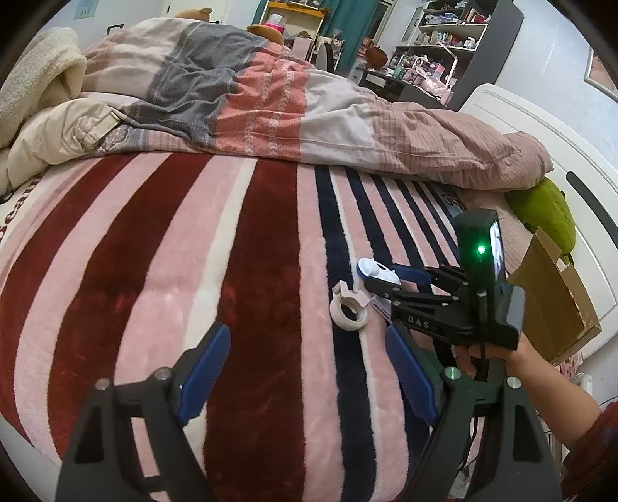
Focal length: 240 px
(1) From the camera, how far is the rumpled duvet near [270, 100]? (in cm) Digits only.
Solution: 35.0
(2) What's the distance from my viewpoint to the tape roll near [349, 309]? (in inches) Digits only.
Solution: 9.3
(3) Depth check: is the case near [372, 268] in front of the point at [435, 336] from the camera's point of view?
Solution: No.
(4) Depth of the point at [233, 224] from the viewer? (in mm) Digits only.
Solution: 260
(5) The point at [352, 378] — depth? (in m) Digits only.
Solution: 0.189
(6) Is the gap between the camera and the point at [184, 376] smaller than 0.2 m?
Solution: Yes.
